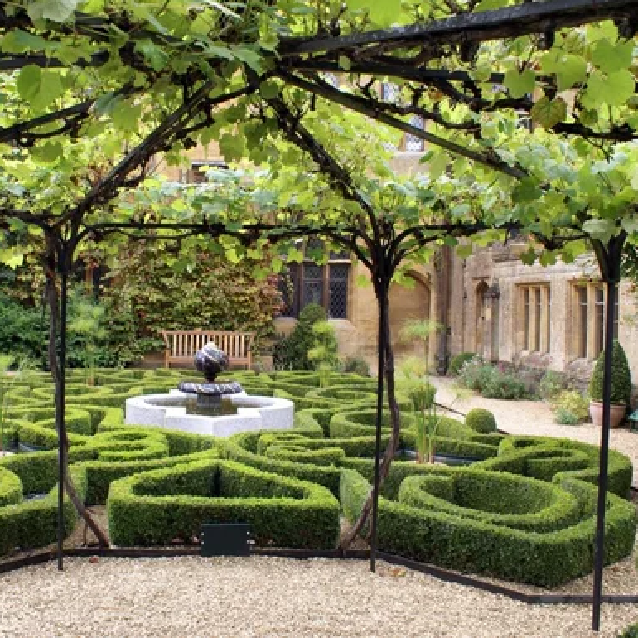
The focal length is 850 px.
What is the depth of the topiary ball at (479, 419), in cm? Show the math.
Endpoints: (464, 421), (496, 421)
Physical size ≈ 36.9 cm
Size in pixels = 496 - 464 = 32 px
Depth = focal length * physical size / size in pixels = 850 * 36.9 / 32 = 980.2 cm
